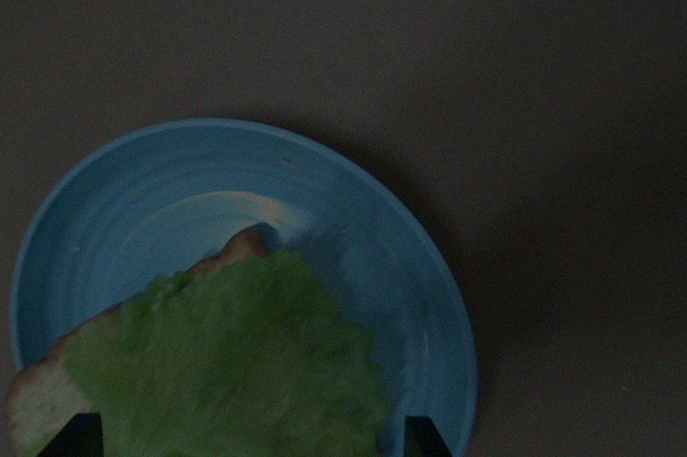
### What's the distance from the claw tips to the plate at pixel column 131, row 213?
approx. 10.9 cm

